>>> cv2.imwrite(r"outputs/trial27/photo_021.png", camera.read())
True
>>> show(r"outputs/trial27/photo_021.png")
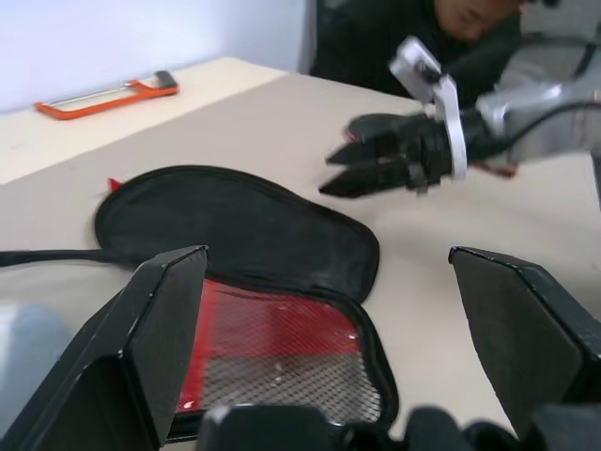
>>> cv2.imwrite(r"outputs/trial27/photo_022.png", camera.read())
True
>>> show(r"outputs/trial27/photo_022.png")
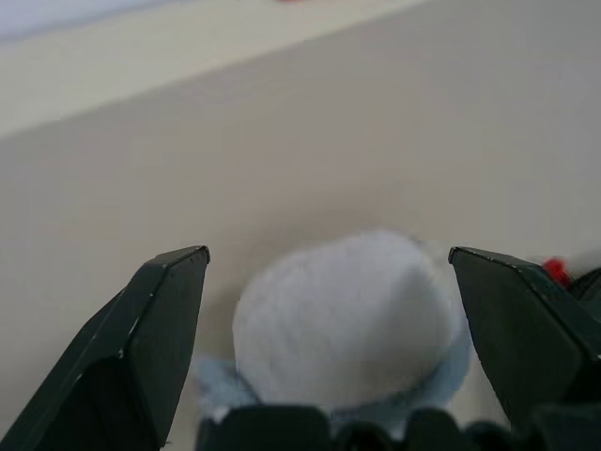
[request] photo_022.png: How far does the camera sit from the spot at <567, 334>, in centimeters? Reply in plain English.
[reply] Close to 6.1 centimetres.
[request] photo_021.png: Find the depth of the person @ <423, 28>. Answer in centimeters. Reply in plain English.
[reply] 81.0 centimetres, roughly.
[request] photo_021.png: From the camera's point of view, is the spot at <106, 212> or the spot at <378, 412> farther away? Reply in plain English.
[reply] The spot at <106, 212> sits farther back.
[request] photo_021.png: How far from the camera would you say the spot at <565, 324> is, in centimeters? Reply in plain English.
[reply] Close to 6.2 centimetres.
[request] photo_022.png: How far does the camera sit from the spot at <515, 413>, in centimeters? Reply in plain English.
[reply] 7.3 centimetres from the camera.
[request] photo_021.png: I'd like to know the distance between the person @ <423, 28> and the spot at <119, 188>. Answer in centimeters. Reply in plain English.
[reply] Close to 73.1 centimetres.
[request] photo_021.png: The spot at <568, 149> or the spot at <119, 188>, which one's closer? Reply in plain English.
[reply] That's the spot at <568, 149>.
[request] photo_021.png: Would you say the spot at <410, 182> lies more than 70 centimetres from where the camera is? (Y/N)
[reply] N
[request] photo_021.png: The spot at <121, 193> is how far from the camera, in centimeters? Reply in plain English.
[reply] Roughly 41.2 centimetres from the viewpoint.
